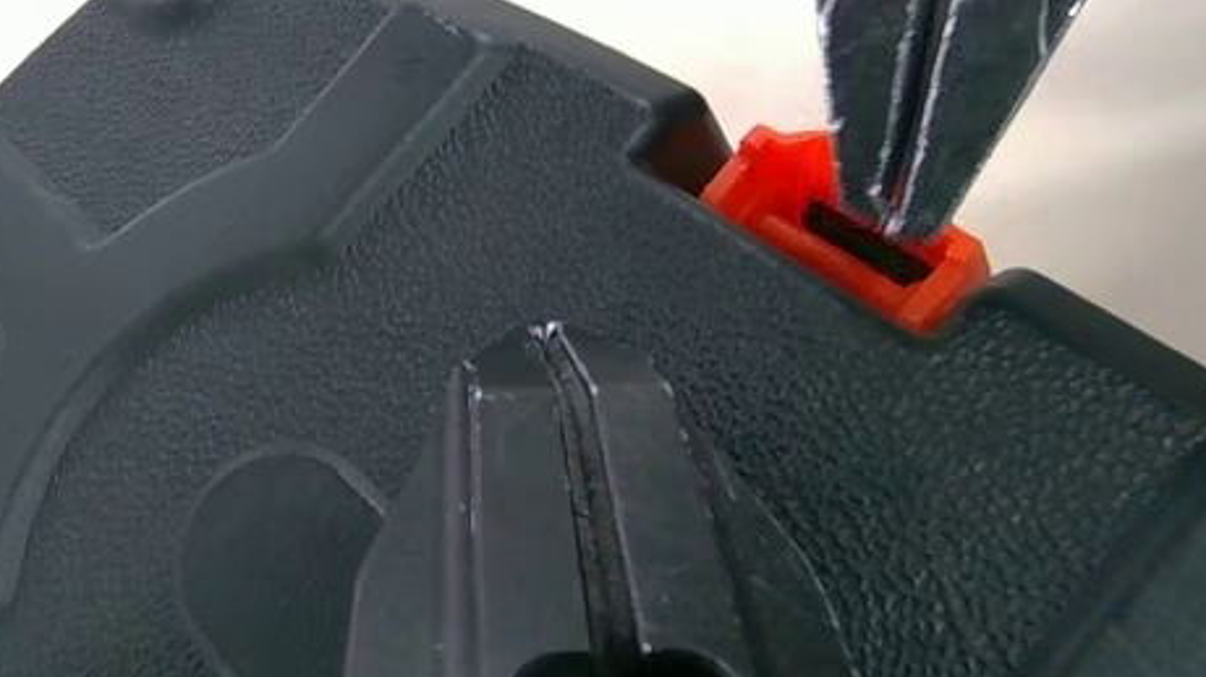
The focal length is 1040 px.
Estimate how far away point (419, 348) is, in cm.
11.3
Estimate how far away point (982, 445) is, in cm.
8.9
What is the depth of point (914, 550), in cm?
8.7
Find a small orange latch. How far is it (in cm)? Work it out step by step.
Pixel: (780, 192)
Opposite edges: (738, 151), (963, 294)
Size in pixels = sqrt((963 - 738)^2 + (294 - 151)^2) = 267 px
Actual size: about 2.7 cm
Depth = focal length * actual size / size in pixels = 1040 * 2.7 / 267 = 10.5 cm
